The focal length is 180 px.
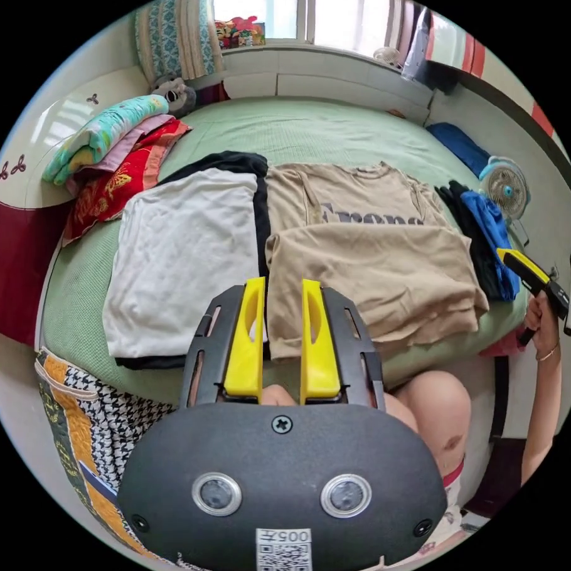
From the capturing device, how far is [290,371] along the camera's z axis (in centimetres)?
28.9

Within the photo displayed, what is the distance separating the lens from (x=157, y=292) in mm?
249

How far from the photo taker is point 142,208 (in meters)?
0.276

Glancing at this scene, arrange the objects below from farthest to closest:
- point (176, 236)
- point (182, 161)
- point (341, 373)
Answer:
point (182, 161) > point (176, 236) > point (341, 373)

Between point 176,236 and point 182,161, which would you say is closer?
point 176,236

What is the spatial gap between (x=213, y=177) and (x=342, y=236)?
0.309 metres

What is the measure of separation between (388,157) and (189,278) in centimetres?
81.1

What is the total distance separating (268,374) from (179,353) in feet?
0.519

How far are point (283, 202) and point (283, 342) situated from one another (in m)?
0.298

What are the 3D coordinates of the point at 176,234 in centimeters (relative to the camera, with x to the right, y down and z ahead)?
(-20.2, -9.5, 28.3)

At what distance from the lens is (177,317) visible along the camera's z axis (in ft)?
0.829

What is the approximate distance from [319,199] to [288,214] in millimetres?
115

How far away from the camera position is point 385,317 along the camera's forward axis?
0.992 ft

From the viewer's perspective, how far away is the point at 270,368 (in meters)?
0.288

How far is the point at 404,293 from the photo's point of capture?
319 millimetres

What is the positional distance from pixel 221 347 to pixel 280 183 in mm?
436

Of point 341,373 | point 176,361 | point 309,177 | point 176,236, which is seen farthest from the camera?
point 309,177

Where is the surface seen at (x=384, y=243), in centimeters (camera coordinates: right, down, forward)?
(23.5, -10.0, 36.9)

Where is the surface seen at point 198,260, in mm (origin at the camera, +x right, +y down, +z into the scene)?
(-148, -43, 276)

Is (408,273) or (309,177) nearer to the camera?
(408,273)

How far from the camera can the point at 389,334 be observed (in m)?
0.294

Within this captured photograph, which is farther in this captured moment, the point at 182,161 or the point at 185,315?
the point at 182,161

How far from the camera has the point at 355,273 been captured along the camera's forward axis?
0.340 m
